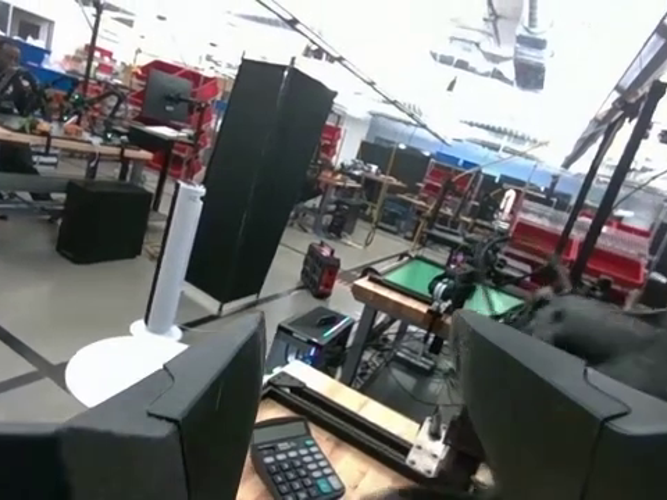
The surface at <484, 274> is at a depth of 2.00 meters.
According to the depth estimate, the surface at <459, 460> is 0.79 meters from the camera.
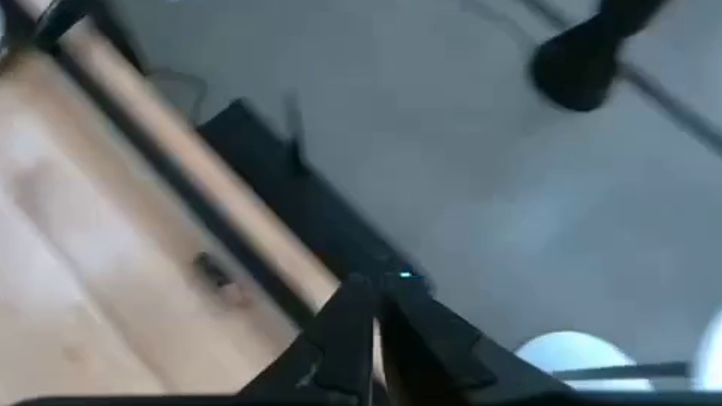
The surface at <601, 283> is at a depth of 1.40 meters.
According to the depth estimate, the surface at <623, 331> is 1.36 meters from the camera.
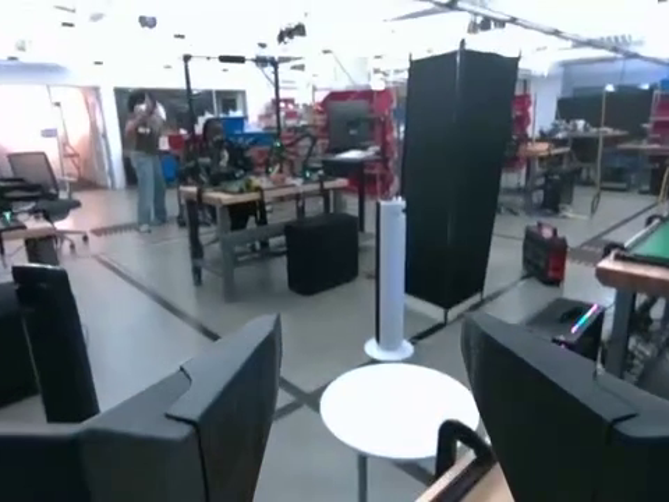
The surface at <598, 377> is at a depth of 0.07 meters.
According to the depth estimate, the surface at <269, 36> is 5.78 meters from the camera.
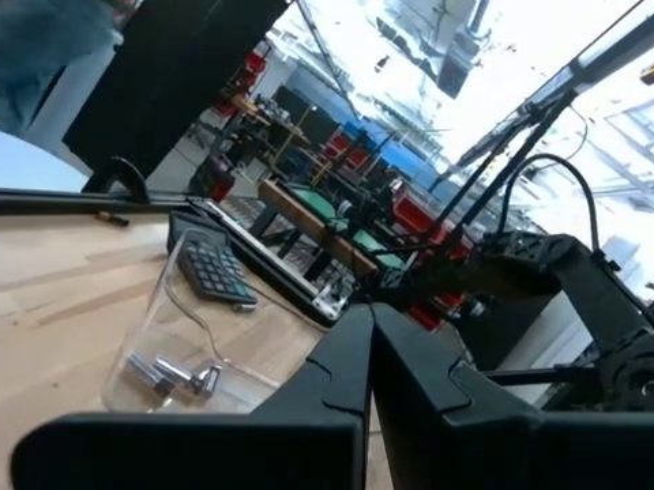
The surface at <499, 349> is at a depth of 4.91 meters.
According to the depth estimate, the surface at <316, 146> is 4.84 meters from the camera.
